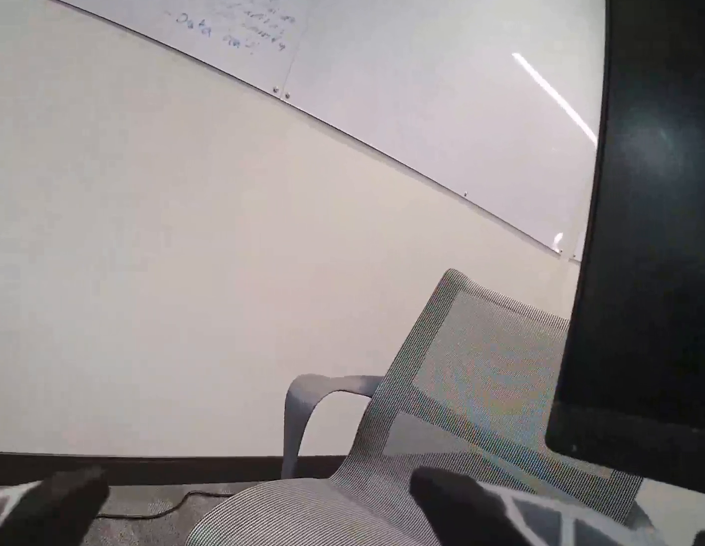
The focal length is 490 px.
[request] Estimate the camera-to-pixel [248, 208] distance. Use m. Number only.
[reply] 1.40
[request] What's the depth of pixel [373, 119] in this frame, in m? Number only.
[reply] 1.59
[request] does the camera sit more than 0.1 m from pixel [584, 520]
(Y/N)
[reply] N.
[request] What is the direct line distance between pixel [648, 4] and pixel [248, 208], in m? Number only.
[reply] 1.29
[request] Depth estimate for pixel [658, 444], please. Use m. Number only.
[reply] 0.14
